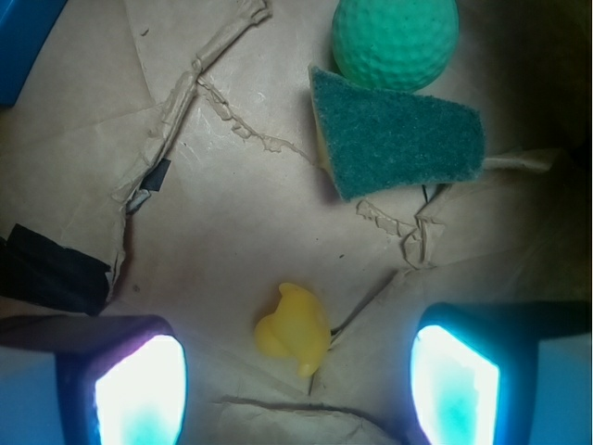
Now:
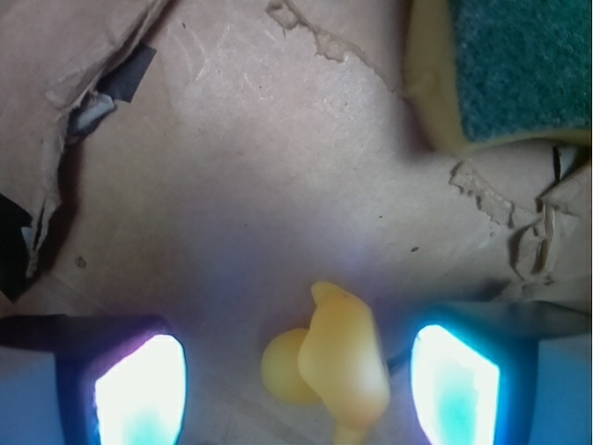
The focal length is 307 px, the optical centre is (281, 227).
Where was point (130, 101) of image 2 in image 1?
[158, 190]
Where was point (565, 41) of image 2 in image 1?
[389, 141]
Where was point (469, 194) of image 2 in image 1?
[369, 219]
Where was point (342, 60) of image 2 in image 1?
[280, 151]
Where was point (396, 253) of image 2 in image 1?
[329, 260]
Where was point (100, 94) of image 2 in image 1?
[141, 190]
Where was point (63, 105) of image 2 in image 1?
[123, 200]
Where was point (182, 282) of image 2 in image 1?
[201, 293]
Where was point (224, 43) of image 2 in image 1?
[210, 151]
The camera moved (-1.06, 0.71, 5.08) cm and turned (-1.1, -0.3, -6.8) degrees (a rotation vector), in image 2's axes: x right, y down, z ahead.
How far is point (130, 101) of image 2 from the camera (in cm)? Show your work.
Same point in image 1: (158, 190)
Lens distortion: small
Corrected for the turn = (158, 190) rotated by (1.1, 0.3, 6.8) degrees = (165, 170)
Shift in y = 170 - 101 = 69 px
Pixels from centre = 170 - 227 = -57 px
Depth = (focal length × move down - pixels from centre × move ahead) / shift = (307 × 0.71 - (-57) × 5.08) / 69 = (217.97 - (-289.56)) / 69 = 507.53 / 69 = 7.4 cm
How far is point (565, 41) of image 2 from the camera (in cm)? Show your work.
Same point in image 1: (389, 141)
Lens distortion: too large to triangulate
Estimated depth ≈ 4.3 cm
